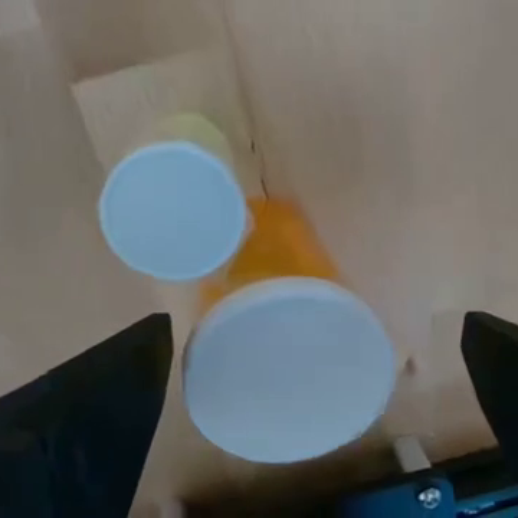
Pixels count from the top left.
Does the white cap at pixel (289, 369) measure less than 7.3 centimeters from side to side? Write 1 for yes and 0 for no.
1
